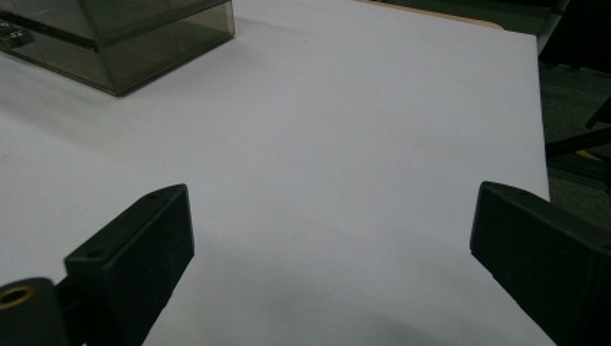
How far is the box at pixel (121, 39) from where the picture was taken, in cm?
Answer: Roughly 20.1 cm.
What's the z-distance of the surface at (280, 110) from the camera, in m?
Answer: Roughly 0.214 m.
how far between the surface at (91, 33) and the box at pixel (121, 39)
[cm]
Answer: Roughly 1.7 cm.
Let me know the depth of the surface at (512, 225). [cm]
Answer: Roughly 7.7 cm.
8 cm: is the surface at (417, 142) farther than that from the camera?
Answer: Yes.
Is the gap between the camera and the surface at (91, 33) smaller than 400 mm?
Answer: Yes.
